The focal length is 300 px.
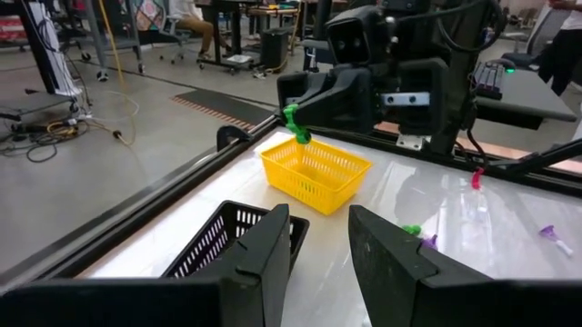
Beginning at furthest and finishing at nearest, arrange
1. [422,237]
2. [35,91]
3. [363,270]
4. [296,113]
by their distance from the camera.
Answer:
[35,91] → [422,237] → [296,113] → [363,270]

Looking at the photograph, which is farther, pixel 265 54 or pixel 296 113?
pixel 265 54

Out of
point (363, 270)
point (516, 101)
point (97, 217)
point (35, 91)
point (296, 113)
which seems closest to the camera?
point (363, 270)

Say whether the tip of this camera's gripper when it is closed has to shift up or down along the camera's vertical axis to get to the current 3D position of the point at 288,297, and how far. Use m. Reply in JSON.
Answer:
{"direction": "down", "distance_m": 0.124}

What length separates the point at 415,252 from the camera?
2.71 inches

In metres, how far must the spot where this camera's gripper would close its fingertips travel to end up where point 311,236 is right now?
0.302

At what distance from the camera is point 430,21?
1.005ft

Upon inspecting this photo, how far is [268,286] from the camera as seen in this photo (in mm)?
62

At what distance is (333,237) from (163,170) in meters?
1.939

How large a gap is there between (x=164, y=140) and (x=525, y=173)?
2.449m

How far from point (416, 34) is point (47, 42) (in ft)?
10.888

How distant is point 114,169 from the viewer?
80.43 inches

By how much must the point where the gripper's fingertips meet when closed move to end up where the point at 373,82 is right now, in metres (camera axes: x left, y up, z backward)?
(-0.062, 0.096, -0.158)

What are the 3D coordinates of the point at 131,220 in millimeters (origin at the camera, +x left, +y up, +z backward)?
(215, -72, -389)

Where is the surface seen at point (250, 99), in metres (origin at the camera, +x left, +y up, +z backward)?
(0.501, 0.776, -3.425)

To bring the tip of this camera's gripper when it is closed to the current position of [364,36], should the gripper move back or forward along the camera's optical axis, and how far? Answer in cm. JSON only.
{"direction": "forward", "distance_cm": 16.4}

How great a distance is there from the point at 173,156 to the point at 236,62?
2.512 metres

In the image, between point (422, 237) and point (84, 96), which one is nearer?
point (422, 237)

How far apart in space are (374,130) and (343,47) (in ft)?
1.361

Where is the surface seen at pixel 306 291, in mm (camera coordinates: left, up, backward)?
(-15, -139, -327)

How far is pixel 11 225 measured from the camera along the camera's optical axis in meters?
1.544

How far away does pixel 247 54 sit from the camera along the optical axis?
462.2 centimetres

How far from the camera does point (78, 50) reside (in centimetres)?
415.3

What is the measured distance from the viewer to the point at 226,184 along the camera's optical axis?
0.493m

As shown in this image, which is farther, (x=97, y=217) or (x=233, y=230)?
(x=97, y=217)

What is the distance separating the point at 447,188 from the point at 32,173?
248.5 centimetres

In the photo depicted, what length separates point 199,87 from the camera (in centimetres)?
368.3
